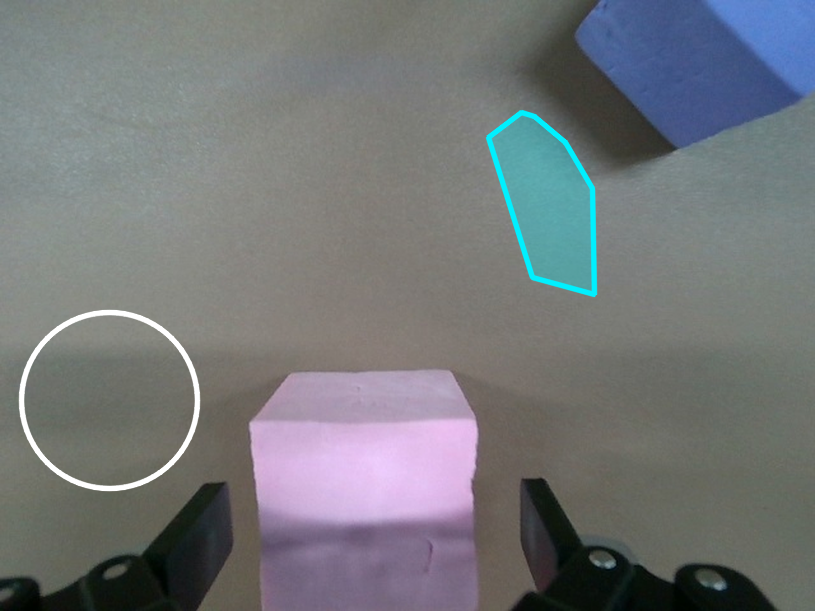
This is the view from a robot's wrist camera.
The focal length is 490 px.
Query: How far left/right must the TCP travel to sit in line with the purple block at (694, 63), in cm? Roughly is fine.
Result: Right 9 cm
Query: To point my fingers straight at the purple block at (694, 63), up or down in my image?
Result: Up
